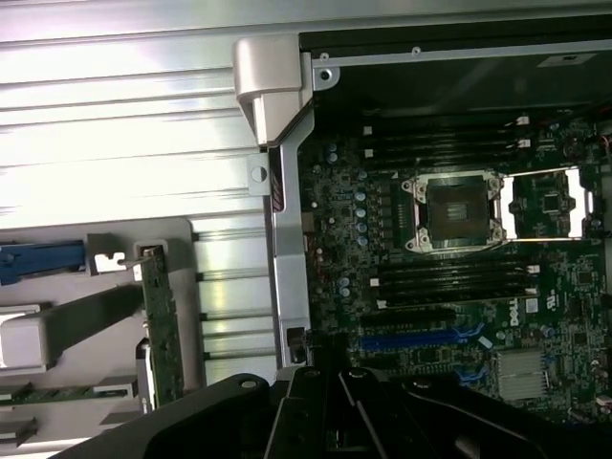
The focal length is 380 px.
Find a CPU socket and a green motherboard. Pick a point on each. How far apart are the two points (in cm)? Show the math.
CPU socket: pixel (455, 205), depth ~ 35.1 cm
Green motherboard: pixel (434, 286), depth ~ 35.1 cm
Offset across the image ~ 7.9 cm
Depth offset = 35.1 - 35.1 = 0.0 cm
Distance = sqrt(offset across the image**2 + depth offset**2) = sqrt(7.9**2 + 0.0**2) = 7.9 cm
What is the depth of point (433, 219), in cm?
35.1
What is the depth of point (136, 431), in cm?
7.8
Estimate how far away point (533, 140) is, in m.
0.35
